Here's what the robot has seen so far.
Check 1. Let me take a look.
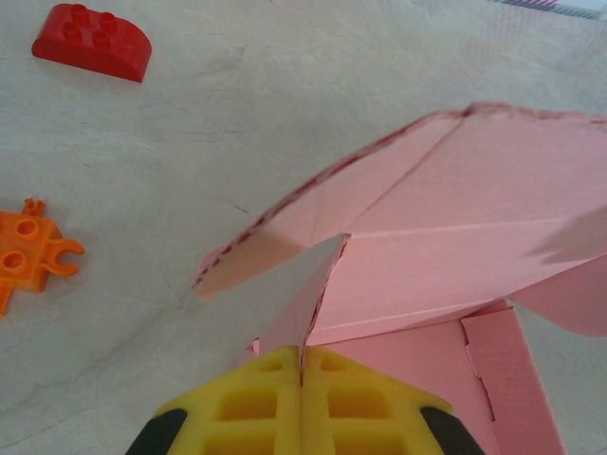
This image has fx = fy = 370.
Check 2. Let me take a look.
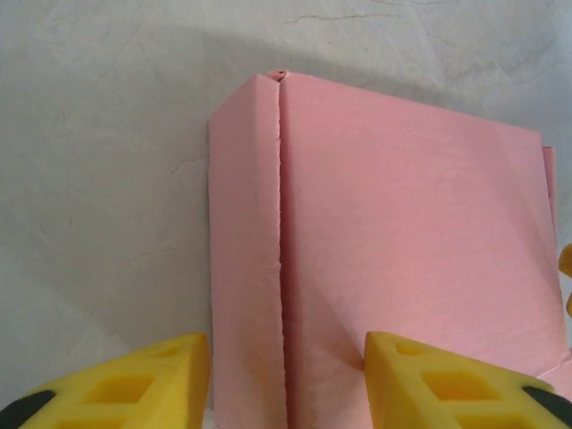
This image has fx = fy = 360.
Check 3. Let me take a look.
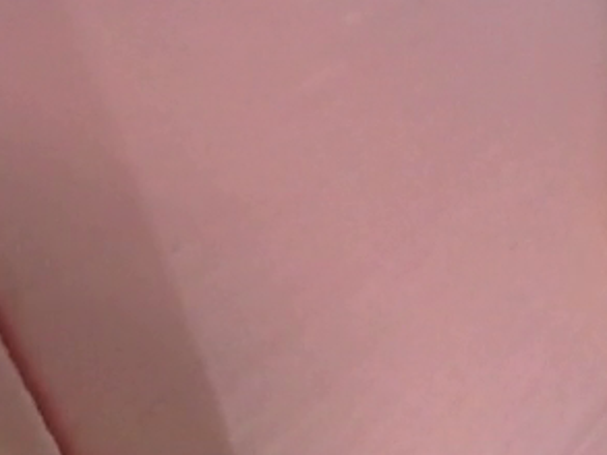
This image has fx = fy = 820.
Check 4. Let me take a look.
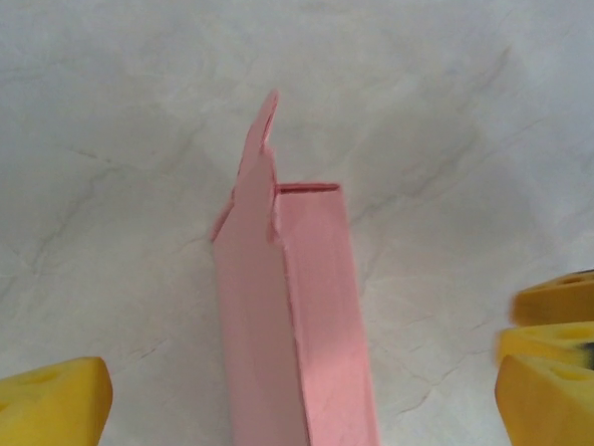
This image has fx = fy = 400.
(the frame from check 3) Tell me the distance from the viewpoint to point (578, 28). Roughly 13.9cm from the viewpoint.
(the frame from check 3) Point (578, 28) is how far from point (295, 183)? 6.5cm or so.
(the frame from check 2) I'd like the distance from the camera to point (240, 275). It's about 9.6cm away.
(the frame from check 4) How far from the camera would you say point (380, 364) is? It's 25.2cm away.
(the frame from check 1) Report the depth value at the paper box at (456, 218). That's 8.6cm.
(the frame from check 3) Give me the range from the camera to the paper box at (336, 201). Estimated at 10.1cm.
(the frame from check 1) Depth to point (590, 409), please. Close to 25.0cm.
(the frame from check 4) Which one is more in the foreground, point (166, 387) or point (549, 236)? Point (166, 387) is closest.
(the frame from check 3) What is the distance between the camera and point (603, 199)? It's 14.3cm away.
